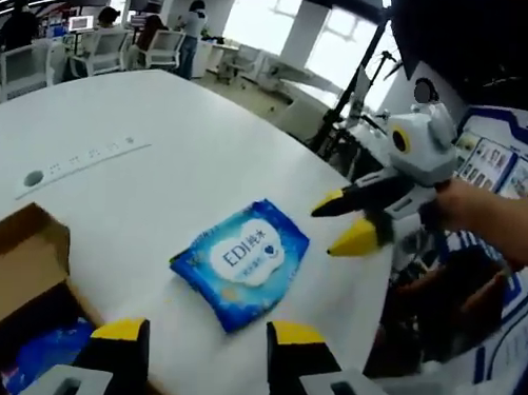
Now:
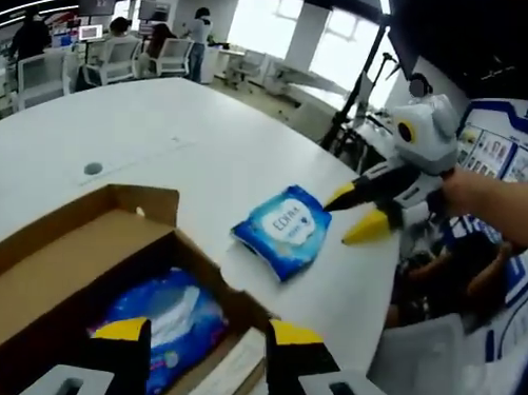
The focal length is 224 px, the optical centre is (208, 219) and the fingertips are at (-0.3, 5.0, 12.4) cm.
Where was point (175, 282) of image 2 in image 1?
[81, 336]
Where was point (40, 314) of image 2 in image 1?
out of view
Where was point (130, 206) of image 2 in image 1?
[47, 233]
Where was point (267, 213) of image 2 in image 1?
[218, 241]
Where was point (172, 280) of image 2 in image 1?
[79, 332]
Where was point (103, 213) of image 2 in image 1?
[28, 236]
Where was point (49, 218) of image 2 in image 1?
out of view
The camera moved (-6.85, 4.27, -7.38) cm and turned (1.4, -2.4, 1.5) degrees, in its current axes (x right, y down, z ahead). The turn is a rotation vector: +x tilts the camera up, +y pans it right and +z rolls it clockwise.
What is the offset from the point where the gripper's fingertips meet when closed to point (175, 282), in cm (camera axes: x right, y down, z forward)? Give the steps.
Same point in image 1: (81, 336)
Lens distortion: too large to triangulate
Estimated depth ≈ 22.4 cm
Right of the camera ≈ -3.4 cm
Down from the camera ≈ 6.6 cm
Offset = (right, down, depth) − fingertips = (-3.4, 6.6, 22.4) − (-0.3, 5.0, 12.4) = (-3.1, 1.6, 10.0) cm
Between the fingers? no
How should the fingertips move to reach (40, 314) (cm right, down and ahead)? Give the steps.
Same point in image 1: out of view, so can't triangulate
Estimated depth ≈ 13.5 cm
Right of the camera ≈ -14.1 cm
Down from the camera ≈ 8.0 cm
Offset = (right, down, depth) − fingertips = (-14.1, 8.0, 13.5) − (-0.3, 5.0, 12.4) = (-13.8, 3.0, 1.1) cm
Between the fingers? no
